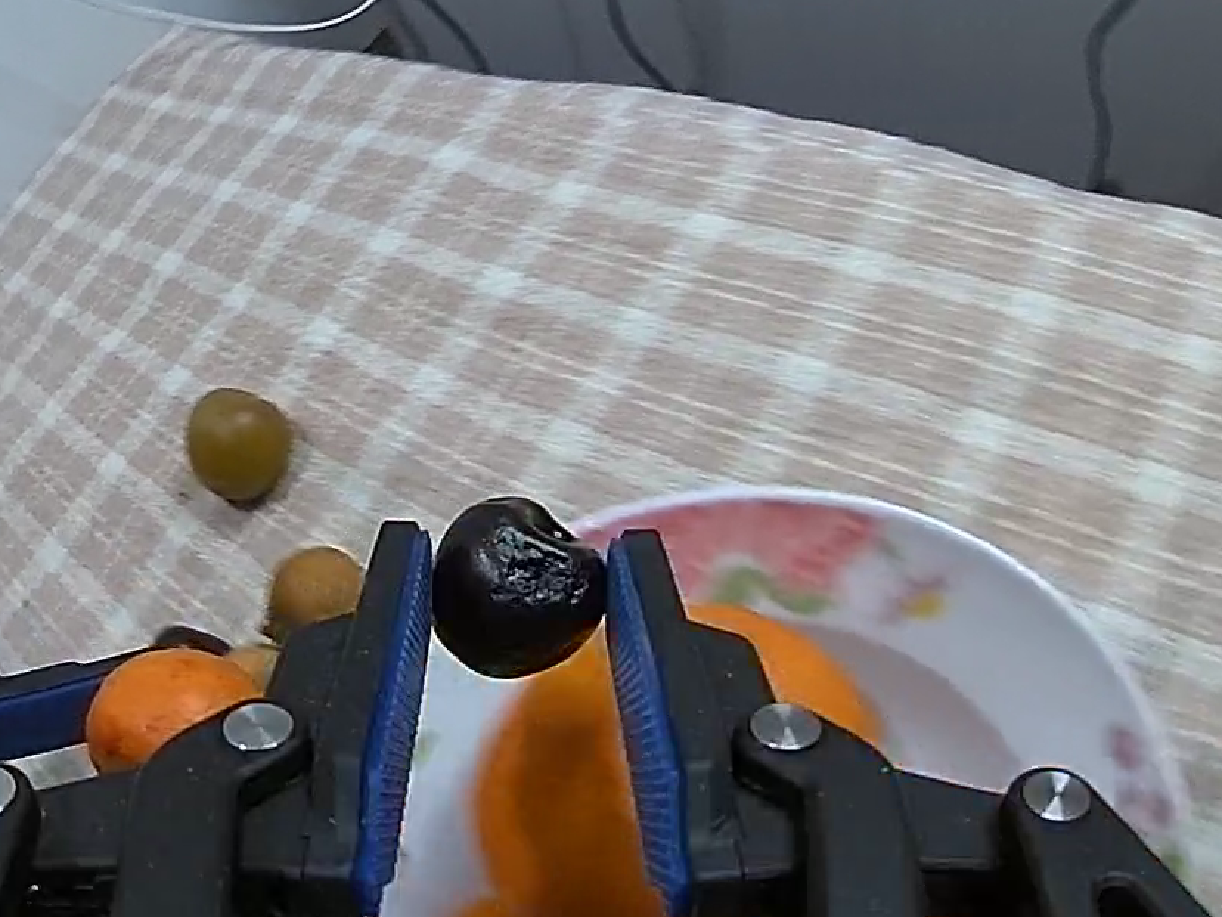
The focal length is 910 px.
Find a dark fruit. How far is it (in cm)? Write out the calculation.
Position in the image: (520, 588)
Endpoints: (442, 536), (577, 646)
Span in the image = √((577 - 442)² + (646 - 536)²) = 174 px
True span ≈ 2.4 cm
Distance from the camera = focal length × true span / span in the image = 910 × 2.4 / 174 = 12.6 cm
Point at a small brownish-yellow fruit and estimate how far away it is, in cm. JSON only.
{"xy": [242, 440], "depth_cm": 25.1}
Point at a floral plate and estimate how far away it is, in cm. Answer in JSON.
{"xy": [988, 681], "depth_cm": 14.7}
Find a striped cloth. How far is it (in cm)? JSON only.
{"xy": [1013, 355], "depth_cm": 20.3}
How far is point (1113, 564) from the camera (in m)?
0.17
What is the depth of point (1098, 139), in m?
0.36
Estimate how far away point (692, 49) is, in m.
0.49
